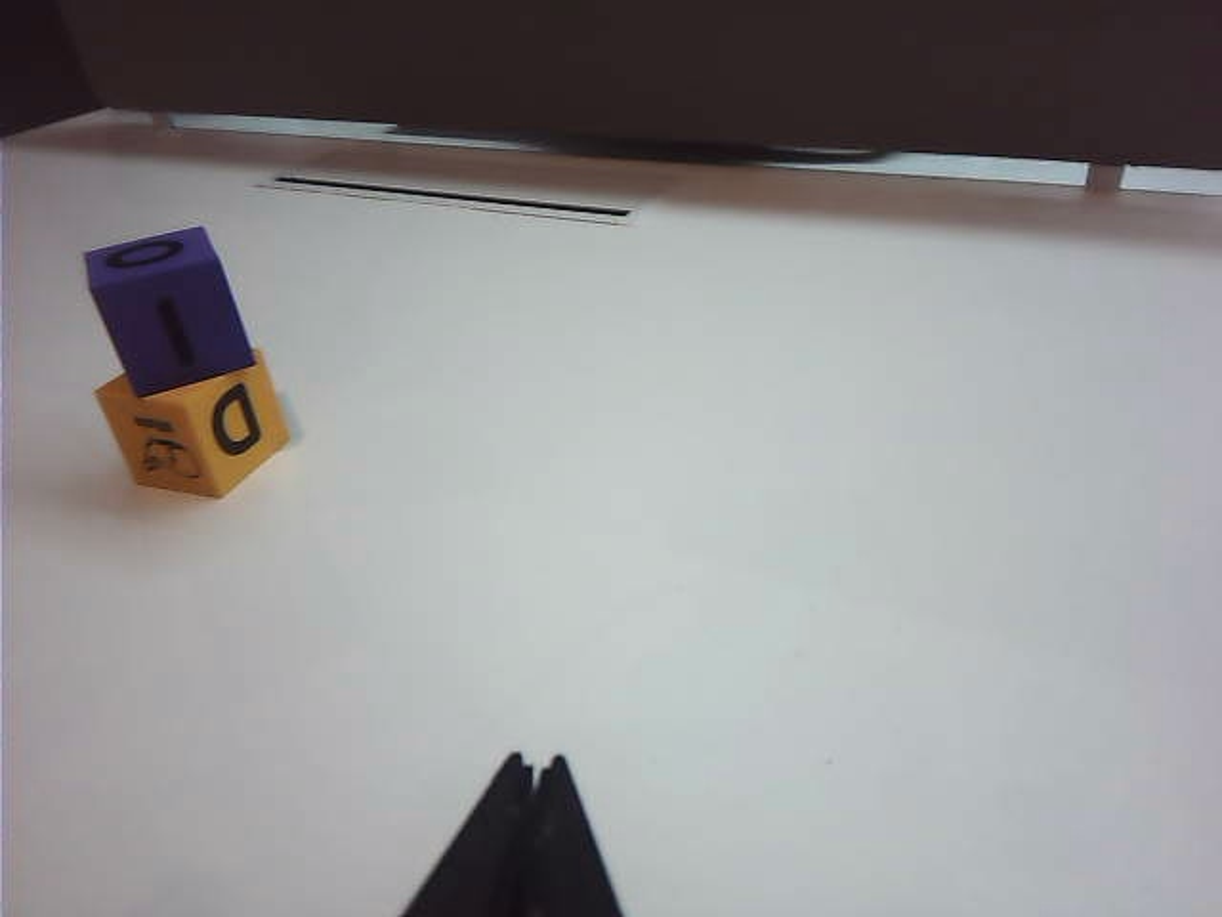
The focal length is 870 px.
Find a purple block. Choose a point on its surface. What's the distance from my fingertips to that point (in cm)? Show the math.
Where the fingertips would meet: at (540, 794), depth ≈ 9.6 cm
Purple block: at (159, 287), depth ≈ 35.9 cm
Ahead = object depth - fingertip depth = 35.9 - 9.6 = 26.3 cm
Right of the fingertips ≈ -18.1 cm
Down from the fingertips ≈ -10.6 cm
Distance = √(ahead² + right² + down²) = √(26.3² + (-18.1)² + (-10.6)²) = 33.6 cm
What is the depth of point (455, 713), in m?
0.285
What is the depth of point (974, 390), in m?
0.427
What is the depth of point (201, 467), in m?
0.387
